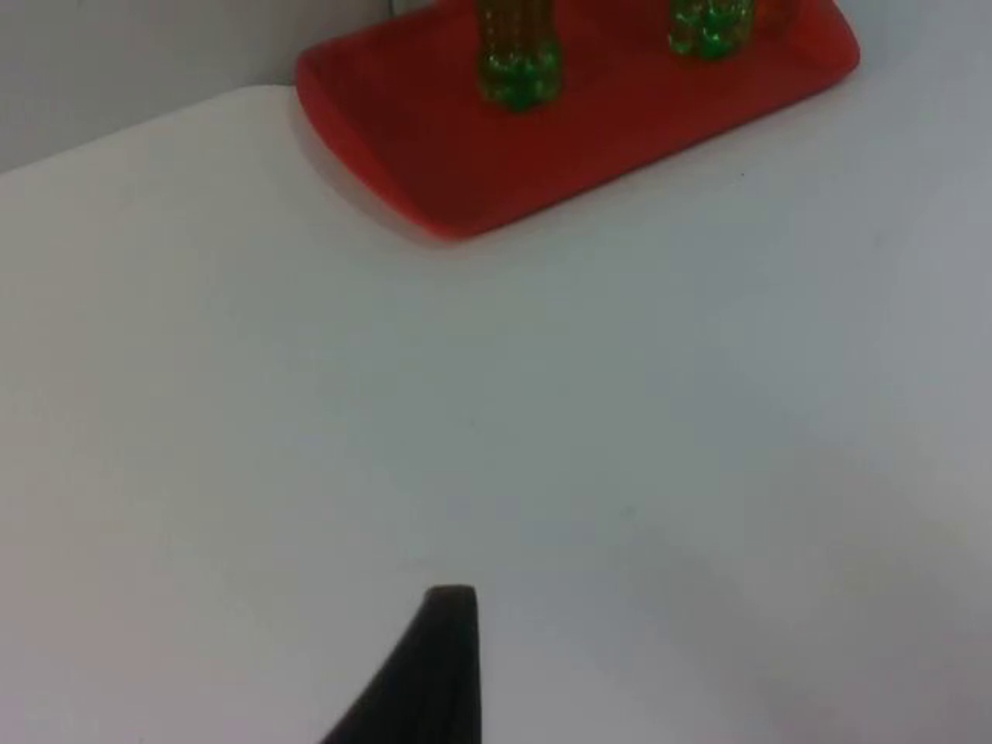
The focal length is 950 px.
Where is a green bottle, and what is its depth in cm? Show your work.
Position in the image: (521, 50)
Edge pixels: (479, 56), (560, 54)
Apparent size = √((560 − 479)² + (56 − 54)²) = 81 px
Physical size ≈ 5.7 cm
Distance = focal length × physical size ÷ apparent size = 950 × 5.7 ÷ 81 = 66.9 cm
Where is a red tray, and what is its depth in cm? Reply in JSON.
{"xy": [467, 166], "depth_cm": 65.0}
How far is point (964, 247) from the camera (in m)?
0.575
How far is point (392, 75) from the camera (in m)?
0.728
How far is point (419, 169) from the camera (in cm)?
64.8
